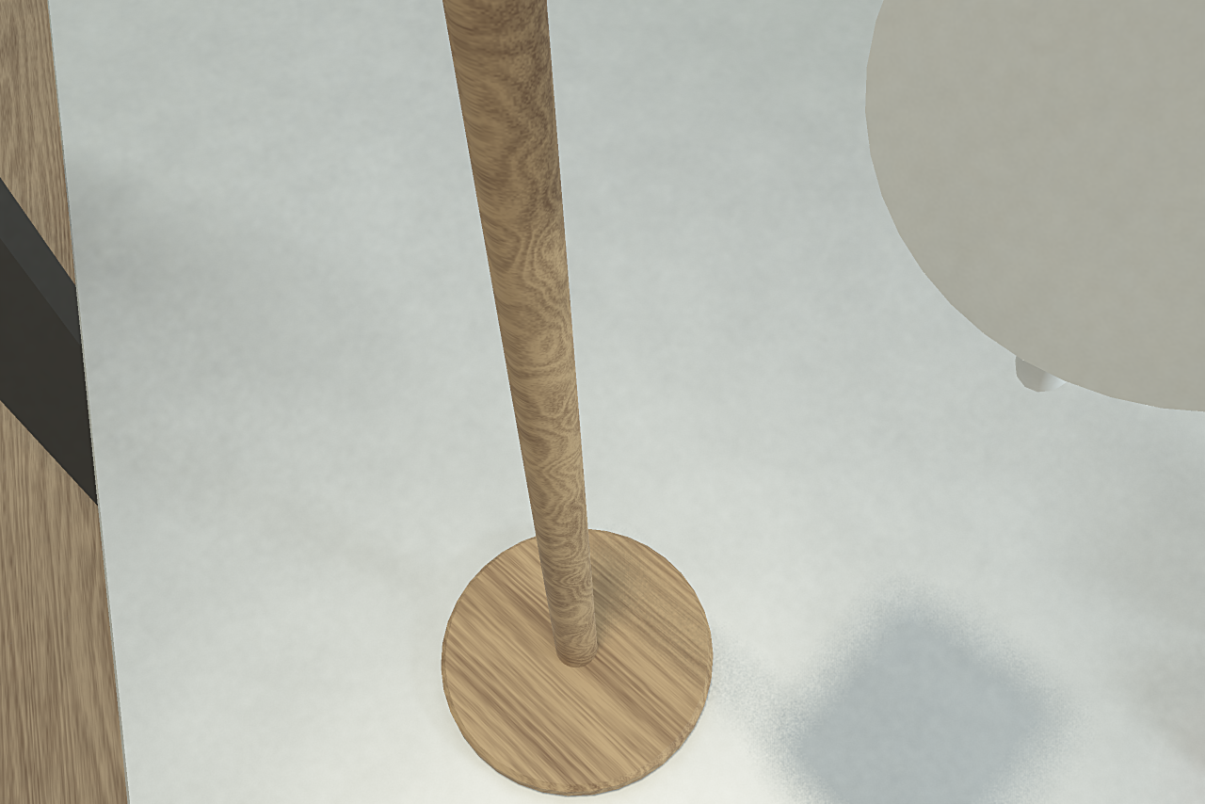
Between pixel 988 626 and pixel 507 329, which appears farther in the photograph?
pixel 988 626

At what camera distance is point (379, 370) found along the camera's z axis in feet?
2.21

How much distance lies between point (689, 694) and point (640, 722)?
0.102 ft

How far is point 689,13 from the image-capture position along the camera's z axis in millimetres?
923

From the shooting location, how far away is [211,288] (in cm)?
72.5

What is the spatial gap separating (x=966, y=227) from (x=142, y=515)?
0.59 m

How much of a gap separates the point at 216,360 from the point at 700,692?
416 mm

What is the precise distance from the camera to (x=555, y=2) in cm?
94.0

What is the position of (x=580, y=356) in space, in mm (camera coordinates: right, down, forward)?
(-16, -33, 678)

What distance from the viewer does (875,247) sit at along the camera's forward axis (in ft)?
2.41

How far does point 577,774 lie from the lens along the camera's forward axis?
0.50 m

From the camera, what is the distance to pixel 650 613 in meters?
0.55

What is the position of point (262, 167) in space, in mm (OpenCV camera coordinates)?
(-289, -200, 806)

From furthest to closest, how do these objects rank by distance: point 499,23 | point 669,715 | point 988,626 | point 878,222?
point 878,222, point 988,626, point 669,715, point 499,23

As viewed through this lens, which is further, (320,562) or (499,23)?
(320,562)

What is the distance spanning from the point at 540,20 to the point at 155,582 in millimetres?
492

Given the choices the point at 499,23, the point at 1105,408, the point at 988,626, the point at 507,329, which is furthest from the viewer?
the point at 1105,408

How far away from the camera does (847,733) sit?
51.9cm

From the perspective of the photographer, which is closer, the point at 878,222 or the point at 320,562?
the point at 320,562

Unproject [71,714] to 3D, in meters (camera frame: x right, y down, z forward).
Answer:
(-0.682, 0.401, 1.218)

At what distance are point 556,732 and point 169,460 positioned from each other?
1.062ft

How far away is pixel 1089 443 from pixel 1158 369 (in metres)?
0.54

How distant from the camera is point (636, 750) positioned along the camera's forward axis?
1.650ft
